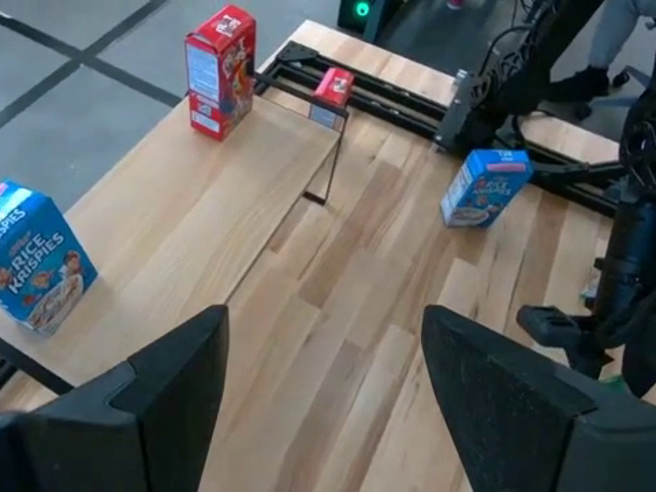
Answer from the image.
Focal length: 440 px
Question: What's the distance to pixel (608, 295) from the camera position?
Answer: About 422 mm.

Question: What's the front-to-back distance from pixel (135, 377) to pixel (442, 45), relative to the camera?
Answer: About 2104 mm.

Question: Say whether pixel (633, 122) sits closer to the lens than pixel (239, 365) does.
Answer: Yes.

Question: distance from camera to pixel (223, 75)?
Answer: About 452 mm.

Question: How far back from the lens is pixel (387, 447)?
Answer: About 511 mm.

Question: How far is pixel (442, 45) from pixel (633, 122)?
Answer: About 1983 mm.

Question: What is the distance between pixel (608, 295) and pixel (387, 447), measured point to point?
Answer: About 279 mm.

